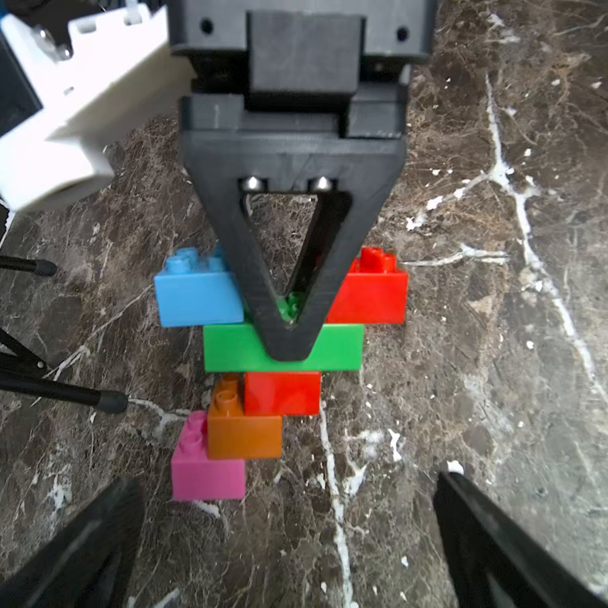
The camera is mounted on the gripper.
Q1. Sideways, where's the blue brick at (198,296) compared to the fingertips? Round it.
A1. Something like 3 centimeters to the left.

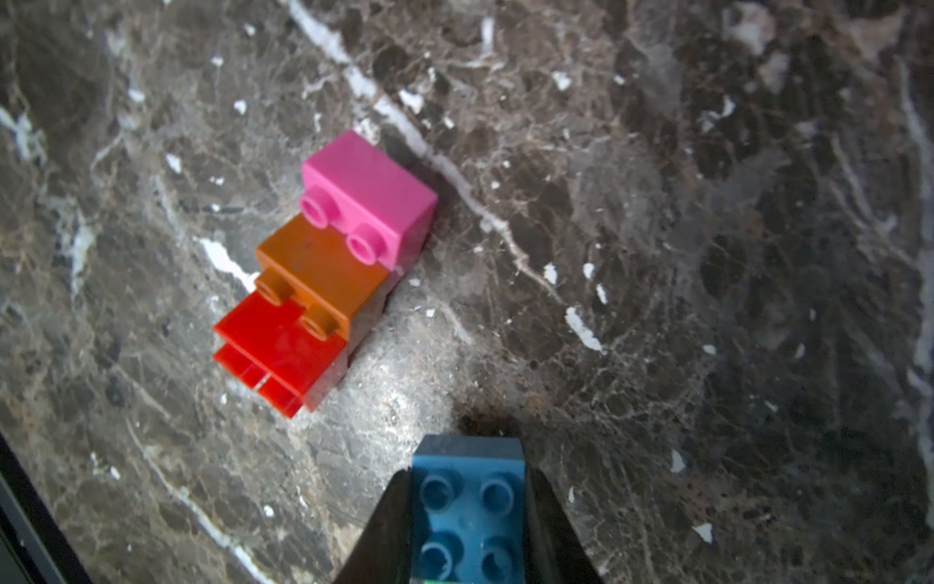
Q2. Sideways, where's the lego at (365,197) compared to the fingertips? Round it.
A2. Something like 3 centimeters to the left.

